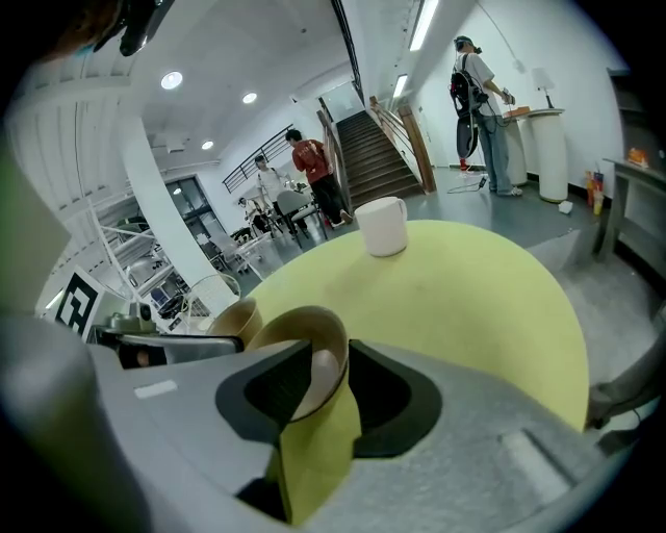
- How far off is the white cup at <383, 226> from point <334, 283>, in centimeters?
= 13.4
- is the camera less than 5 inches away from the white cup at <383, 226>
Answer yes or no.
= No
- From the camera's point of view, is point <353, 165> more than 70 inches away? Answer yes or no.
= Yes
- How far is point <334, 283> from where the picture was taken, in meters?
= 0.290
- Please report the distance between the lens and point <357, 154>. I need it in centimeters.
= 317.3
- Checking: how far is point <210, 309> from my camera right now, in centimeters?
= 126.6
